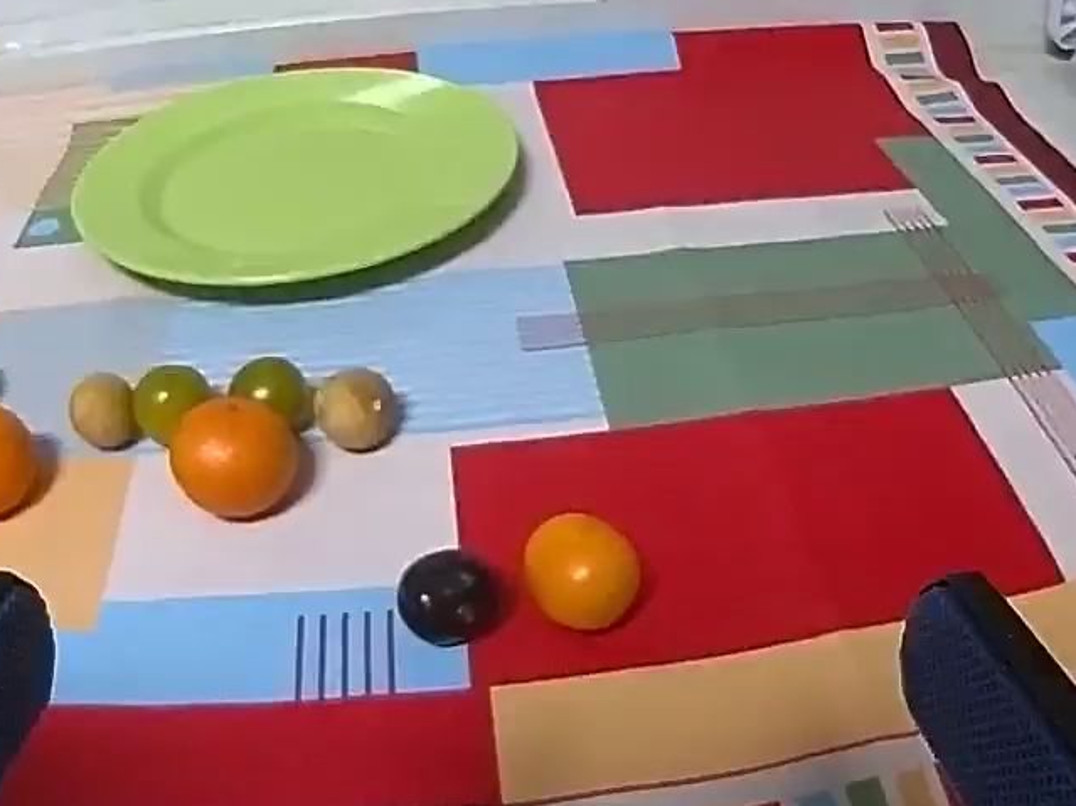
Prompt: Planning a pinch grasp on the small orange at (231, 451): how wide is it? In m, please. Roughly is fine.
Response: Around 0.04 meters across.

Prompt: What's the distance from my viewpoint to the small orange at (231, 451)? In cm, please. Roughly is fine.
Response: Estimated at 31 centimeters.

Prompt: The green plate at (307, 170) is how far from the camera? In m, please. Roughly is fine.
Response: That's 0.52 meters.

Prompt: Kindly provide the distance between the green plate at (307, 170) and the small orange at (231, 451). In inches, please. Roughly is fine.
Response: About 9 inches.

